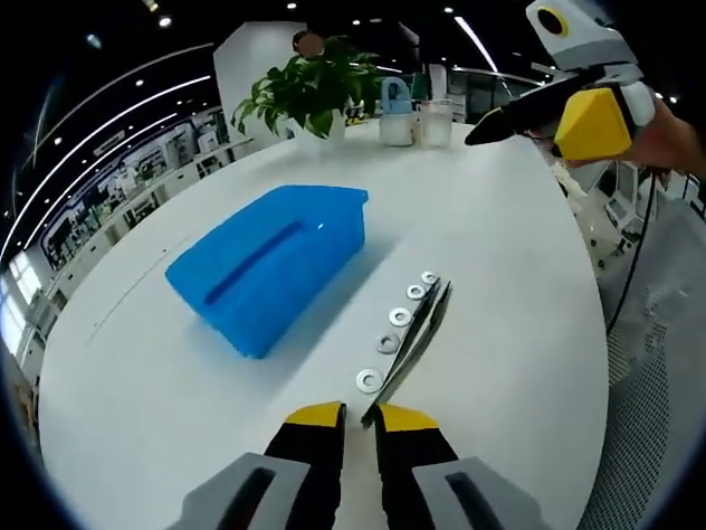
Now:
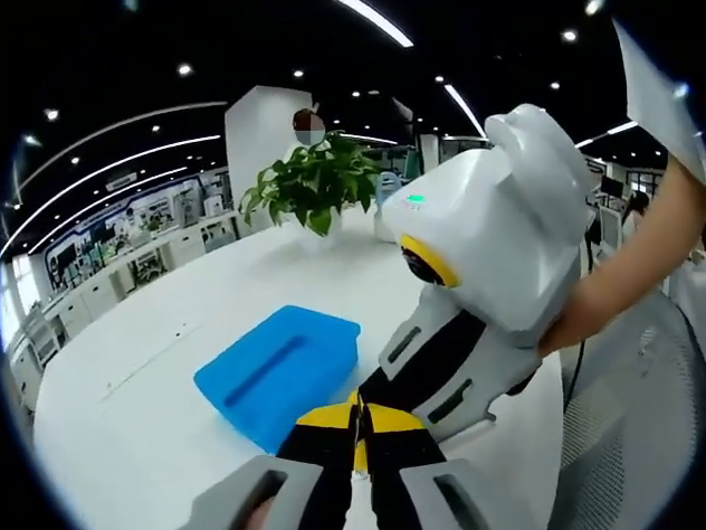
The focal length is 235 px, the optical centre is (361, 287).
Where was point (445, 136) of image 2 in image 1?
[453, 67]
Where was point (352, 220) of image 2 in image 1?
[355, 132]
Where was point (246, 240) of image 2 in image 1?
[242, 160]
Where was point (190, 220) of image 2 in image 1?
[184, 159]
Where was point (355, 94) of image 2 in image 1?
[355, 23]
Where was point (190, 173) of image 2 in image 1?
[181, 118]
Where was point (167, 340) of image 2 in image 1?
[153, 258]
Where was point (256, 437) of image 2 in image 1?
[227, 325]
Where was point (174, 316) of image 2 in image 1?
[165, 237]
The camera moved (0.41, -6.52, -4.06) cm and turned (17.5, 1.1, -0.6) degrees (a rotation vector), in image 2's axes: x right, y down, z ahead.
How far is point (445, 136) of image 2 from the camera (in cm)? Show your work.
Match in image 1: (453, 67)
Lens distortion: too large to triangulate
Depth by eye ≈ 481.3 cm
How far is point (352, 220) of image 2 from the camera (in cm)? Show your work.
Match in image 1: (355, 132)
Lens distortion: too large to triangulate
Depth by eye ≈ 102.3 cm
